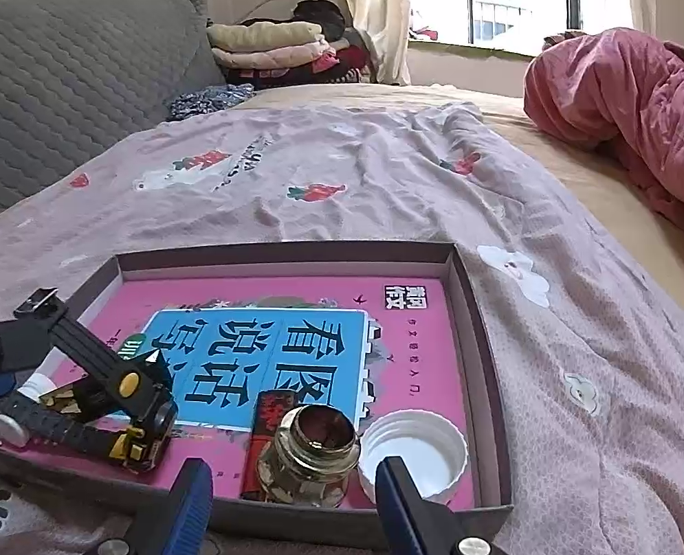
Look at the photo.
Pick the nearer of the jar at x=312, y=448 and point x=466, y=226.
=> the jar at x=312, y=448
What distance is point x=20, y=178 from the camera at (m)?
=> 0.696 meters
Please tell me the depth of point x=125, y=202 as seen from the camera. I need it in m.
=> 0.548 meters
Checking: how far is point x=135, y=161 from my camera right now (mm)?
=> 724 millimeters
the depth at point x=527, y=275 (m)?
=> 0.363 meters
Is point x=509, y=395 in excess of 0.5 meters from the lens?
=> no
